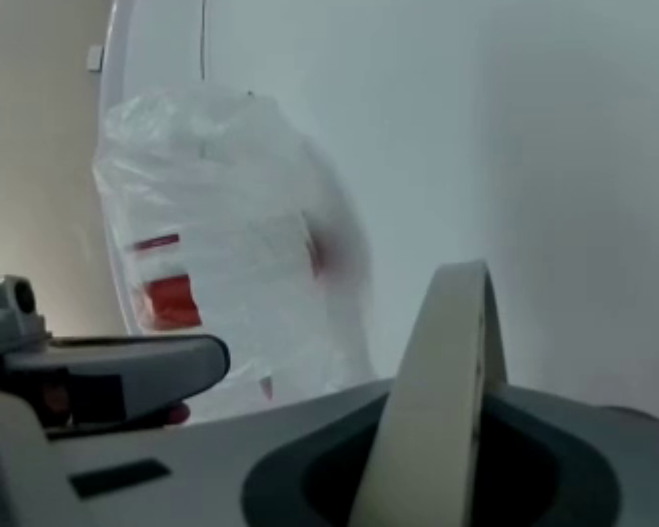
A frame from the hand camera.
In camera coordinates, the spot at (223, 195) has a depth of 32 centimetres.
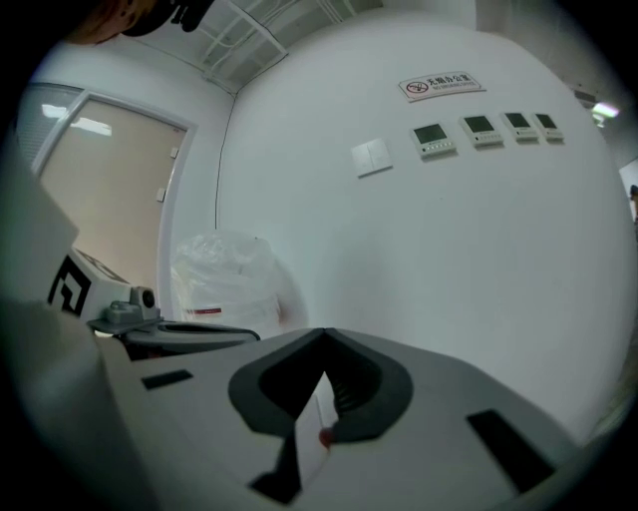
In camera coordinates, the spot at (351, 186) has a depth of 35 centimetres.
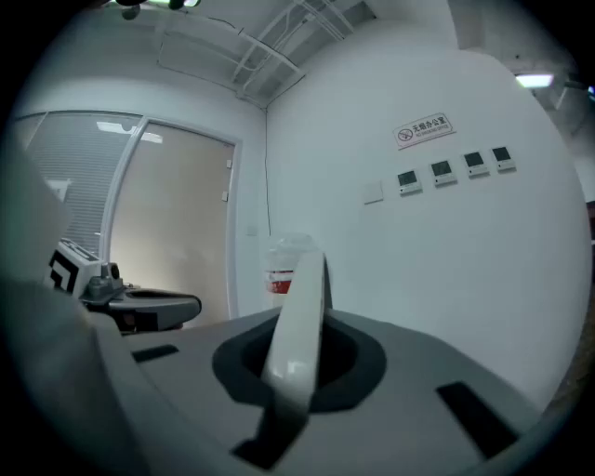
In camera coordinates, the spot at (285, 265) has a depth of 58 centimetres.
